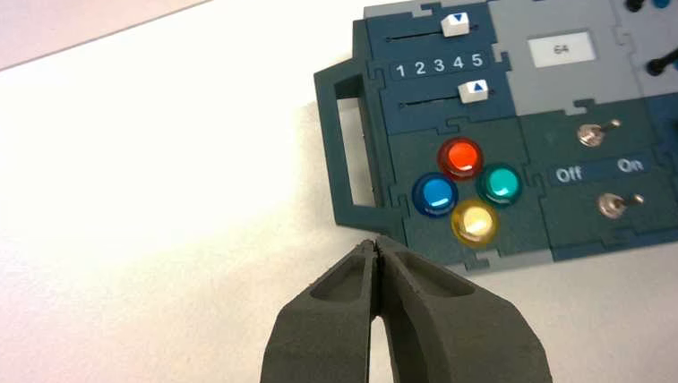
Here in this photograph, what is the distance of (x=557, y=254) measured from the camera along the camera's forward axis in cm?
26.7

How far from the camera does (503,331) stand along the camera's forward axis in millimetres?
72

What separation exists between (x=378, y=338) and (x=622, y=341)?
0.703 feet

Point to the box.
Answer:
(507, 195)

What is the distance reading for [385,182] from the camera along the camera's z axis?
11.00 inches

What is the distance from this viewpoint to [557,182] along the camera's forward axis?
27.5cm

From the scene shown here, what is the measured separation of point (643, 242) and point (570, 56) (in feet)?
0.49

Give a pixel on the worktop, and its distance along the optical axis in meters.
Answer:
[149, 241], 0.365 meters

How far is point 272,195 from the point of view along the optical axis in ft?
1.21

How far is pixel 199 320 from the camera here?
0.35 meters

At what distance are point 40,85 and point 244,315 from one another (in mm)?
319

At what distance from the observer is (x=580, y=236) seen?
0.27m

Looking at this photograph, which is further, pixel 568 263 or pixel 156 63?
pixel 156 63

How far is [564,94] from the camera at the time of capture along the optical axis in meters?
0.29

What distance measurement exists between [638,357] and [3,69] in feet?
2.20

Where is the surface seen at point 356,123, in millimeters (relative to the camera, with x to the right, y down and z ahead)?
(17, -67, 380)

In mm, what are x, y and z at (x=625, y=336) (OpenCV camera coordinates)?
(252, 127, 332)

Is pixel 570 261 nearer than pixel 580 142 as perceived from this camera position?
No

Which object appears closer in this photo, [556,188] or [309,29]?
[556,188]

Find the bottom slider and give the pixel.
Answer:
(473, 91)
